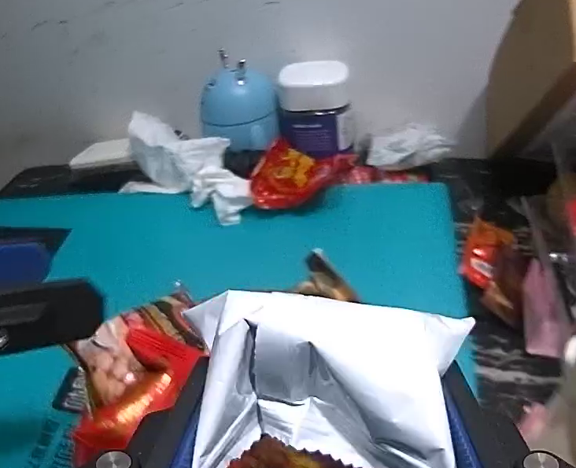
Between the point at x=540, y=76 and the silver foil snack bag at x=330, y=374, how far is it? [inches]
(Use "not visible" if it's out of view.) 11.3
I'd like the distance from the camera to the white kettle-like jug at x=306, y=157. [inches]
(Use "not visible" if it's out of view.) not visible
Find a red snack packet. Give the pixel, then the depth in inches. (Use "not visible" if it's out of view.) x=288, y=178, 16.8 inches
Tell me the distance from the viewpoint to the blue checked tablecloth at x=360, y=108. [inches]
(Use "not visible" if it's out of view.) not visible
